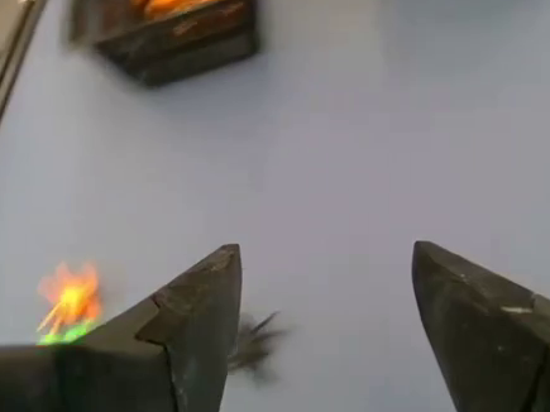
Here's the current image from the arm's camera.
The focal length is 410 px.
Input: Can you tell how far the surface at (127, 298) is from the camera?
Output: approx. 20.2 centimeters
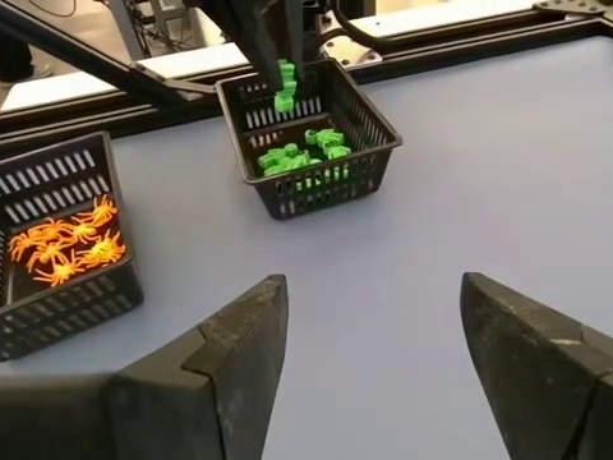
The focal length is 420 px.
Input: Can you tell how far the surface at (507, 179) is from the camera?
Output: approx. 32.1 centimeters
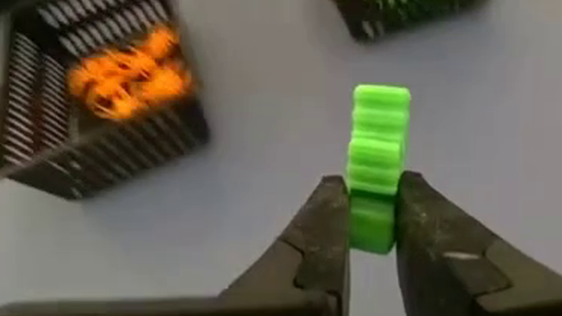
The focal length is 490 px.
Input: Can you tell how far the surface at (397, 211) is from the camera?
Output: approx. 9.6 centimeters
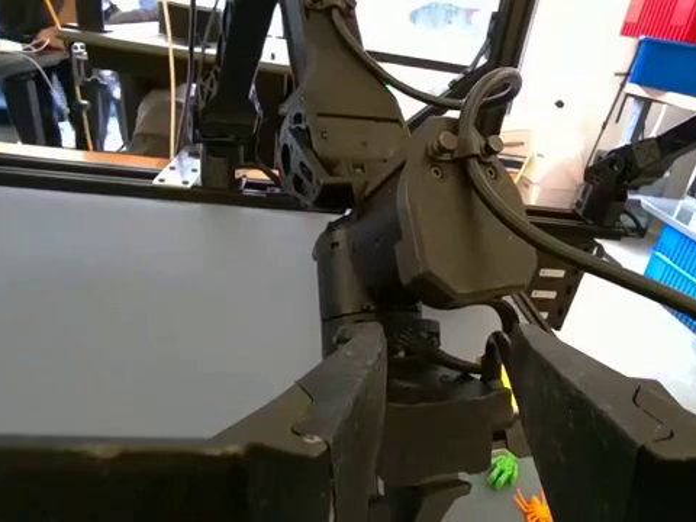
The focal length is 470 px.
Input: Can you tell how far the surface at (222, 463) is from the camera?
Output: approx. 3.5 centimeters
